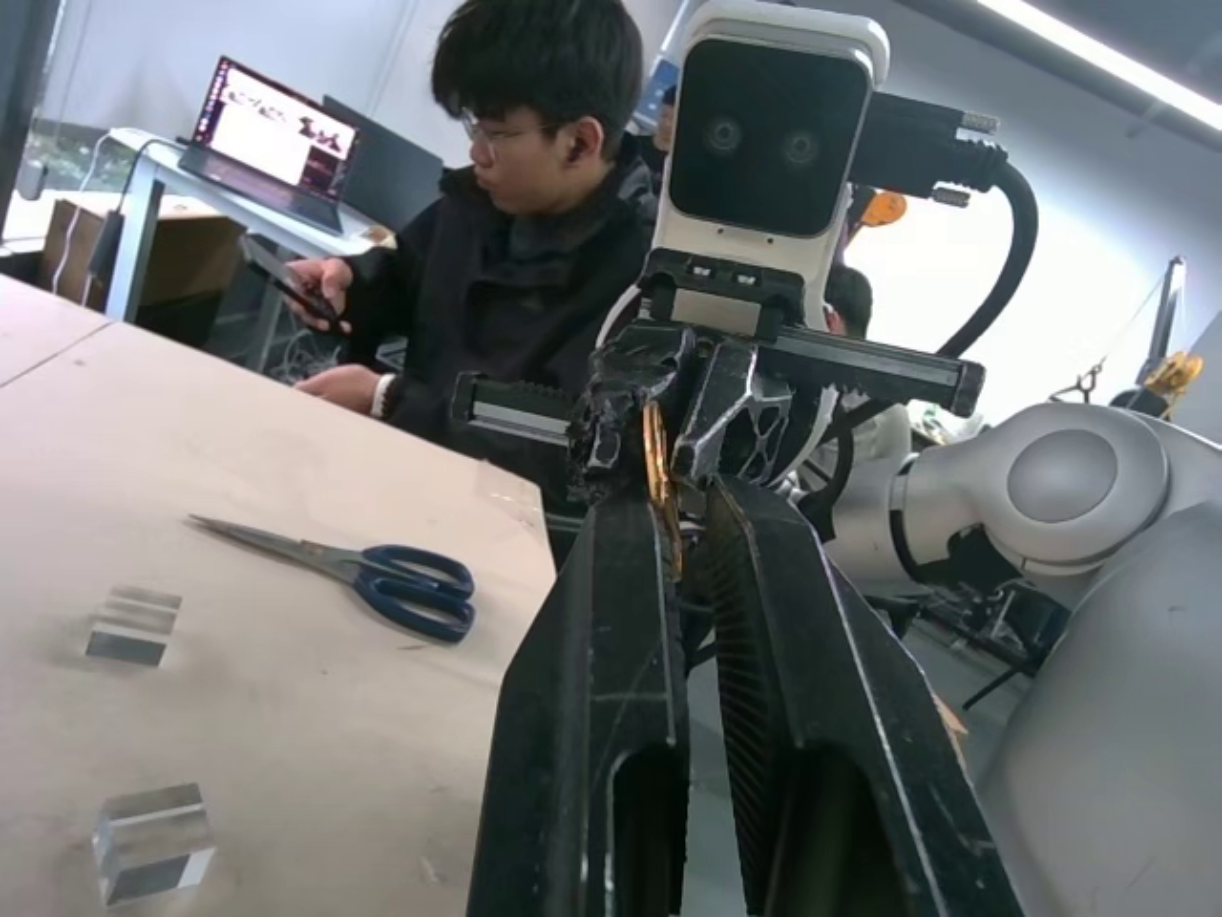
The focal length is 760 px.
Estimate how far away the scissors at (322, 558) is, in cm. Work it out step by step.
Actual span ≈ 16.7 cm
Edges: (196, 516), (473, 608)
Span in pixels = √((473 - 196)² + (608 - 516)²) = 292 px
Distance = focal length × actual span / span in pixels = 760 × 16.7 / 292 = 43.5 cm
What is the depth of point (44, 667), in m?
0.299
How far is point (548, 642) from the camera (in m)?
0.066
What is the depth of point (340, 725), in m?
0.348
